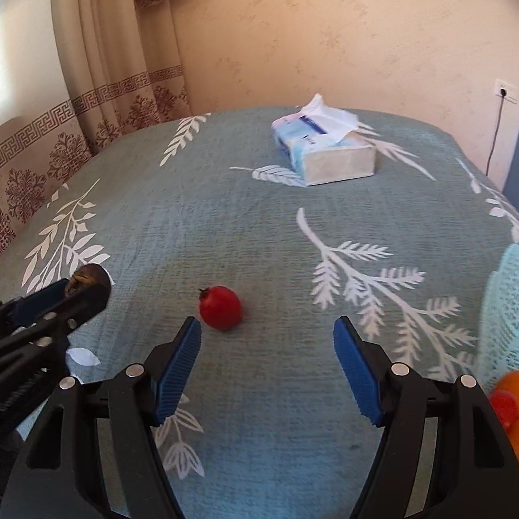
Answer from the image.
Query: Set the gripper width for the small red fruit at <221, 307>: how wide is it? Round it.
Result: 0.03 meters
Query: Range to the tissue pack at <322, 148>? Round it.
Result: 0.24 meters
Query: What's the z-distance of the small red fruit at <221, 307> from the camera? Round it.
Result: 0.16 meters
